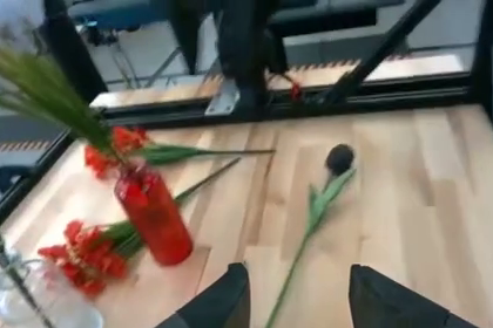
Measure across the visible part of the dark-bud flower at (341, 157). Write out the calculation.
Real size ≈ 4.2 cm
Edges: (325, 166), (353, 152)
Apparent size = sqrt((353 - 325)^2 + (166 - 152)^2) = 31 px
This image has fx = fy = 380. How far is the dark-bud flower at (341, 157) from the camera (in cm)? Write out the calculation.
Depth = focal length * real size / apparent size = 380 * 4.2 / 31 = 51.5 cm
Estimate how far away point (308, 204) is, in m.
0.489
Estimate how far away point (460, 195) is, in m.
0.451
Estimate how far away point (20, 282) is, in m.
0.336
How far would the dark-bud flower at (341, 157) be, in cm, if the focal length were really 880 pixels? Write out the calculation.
Depth = focal length * real size / apparent size = 880 * 4.2 / 31 = 119.2 cm
